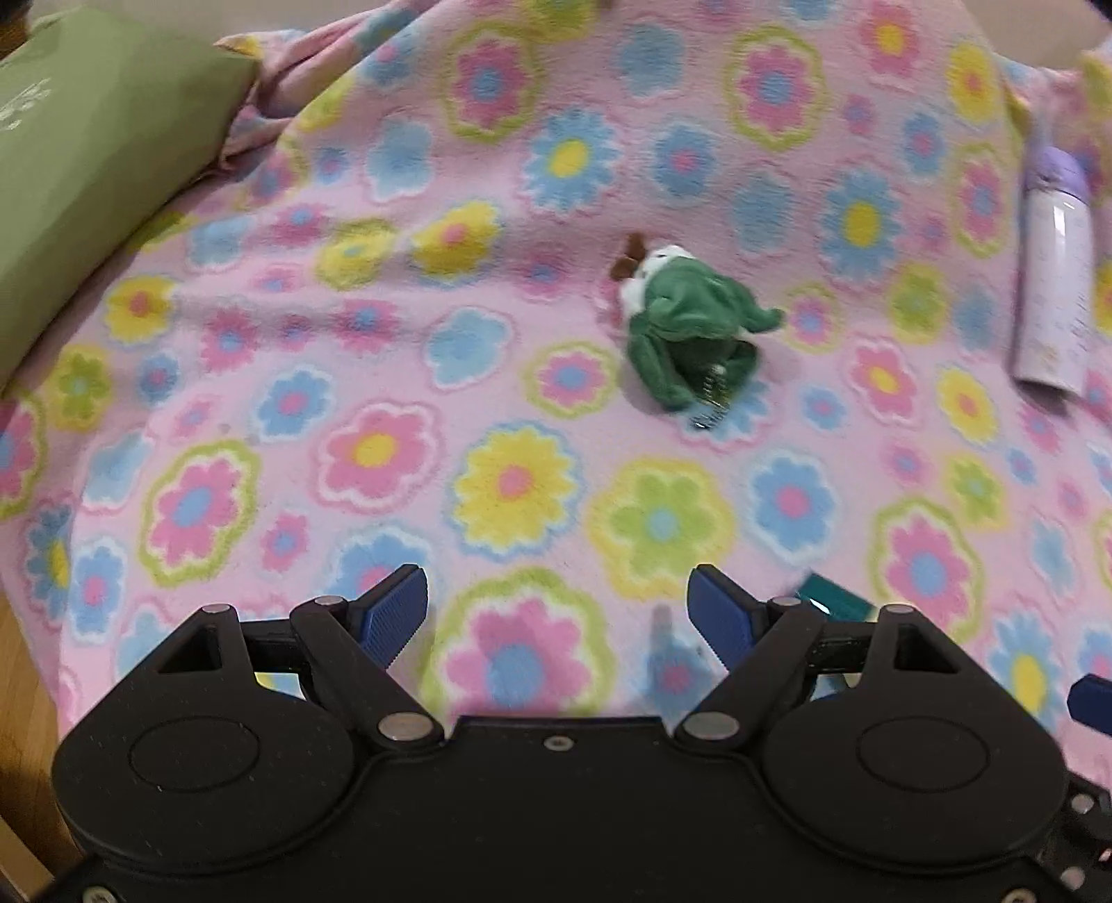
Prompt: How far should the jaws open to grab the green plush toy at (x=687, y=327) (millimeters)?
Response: 80 mm.

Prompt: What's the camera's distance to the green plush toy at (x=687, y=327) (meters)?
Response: 0.219 m.

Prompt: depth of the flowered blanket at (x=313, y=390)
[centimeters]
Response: 25.4 cm.

